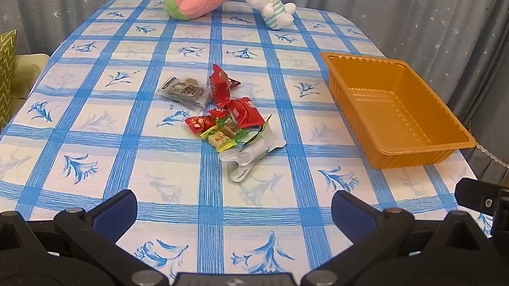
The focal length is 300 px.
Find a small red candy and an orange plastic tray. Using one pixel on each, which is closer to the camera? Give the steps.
Small red candy: at (246, 115), depth ≈ 45.1 cm
Orange plastic tray: at (401, 124), depth ≈ 50.4 cm
Comparison: 45.1 < 50.4
Answer: small red candy
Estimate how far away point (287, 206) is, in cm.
35.1
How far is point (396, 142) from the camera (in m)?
0.464
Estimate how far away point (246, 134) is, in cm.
44.1
